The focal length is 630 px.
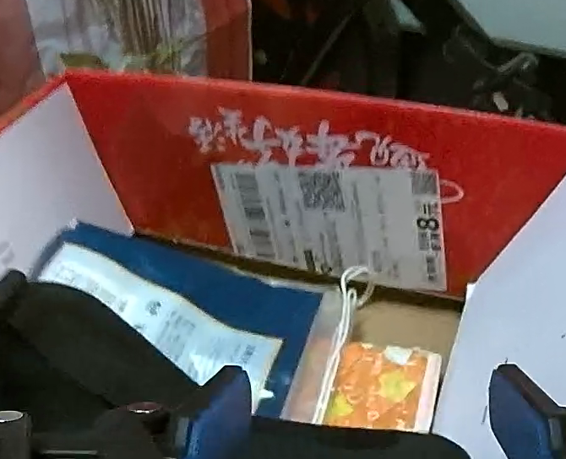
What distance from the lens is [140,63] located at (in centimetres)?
90.6

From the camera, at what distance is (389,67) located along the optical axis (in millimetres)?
1059

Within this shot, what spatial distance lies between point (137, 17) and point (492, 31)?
2.288ft

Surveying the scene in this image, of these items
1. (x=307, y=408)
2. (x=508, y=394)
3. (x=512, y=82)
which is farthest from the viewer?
(x=512, y=82)

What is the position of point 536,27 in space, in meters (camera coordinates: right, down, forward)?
(0.482, -0.396, 1.106)

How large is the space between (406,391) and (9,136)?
25.2 centimetres

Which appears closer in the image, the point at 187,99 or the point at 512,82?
the point at 187,99

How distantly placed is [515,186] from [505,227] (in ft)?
0.082

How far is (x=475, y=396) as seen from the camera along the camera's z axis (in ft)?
0.786

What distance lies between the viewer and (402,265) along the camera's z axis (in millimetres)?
344

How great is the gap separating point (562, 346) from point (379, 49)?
3.018ft

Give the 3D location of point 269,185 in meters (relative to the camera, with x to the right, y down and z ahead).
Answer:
(-0.007, -0.024, 0.350)

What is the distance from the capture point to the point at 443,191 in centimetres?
30.7

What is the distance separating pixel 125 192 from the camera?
1.327ft

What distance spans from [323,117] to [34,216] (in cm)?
17.5

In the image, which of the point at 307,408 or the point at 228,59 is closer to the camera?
the point at 307,408

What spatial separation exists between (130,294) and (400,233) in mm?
144

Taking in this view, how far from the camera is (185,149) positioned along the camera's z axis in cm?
36.0

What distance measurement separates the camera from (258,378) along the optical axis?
0.957ft

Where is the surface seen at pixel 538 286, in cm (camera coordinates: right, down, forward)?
(10.4, 2.4, 24.2)

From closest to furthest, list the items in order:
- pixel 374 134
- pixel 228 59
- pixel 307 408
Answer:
pixel 307 408 → pixel 374 134 → pixel 228 59

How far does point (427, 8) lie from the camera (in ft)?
3.124

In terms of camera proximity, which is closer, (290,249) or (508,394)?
(508,394)
